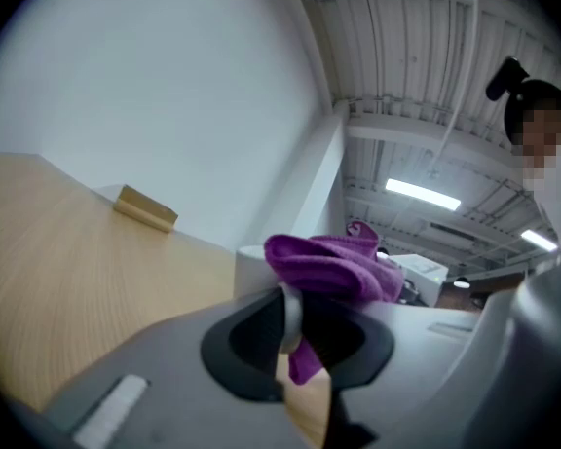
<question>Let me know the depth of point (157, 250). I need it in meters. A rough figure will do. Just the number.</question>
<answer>0.33</answer>
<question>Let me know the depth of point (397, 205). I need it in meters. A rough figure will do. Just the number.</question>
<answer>2.71</answer>
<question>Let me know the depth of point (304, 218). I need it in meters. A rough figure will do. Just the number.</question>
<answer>1.27</answer>
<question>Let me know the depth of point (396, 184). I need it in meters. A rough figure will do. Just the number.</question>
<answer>1.70</answer>
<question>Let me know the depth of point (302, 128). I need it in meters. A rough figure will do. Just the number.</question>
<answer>1.26</answer>
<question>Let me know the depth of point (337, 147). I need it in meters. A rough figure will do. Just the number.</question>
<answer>1.51</answer>
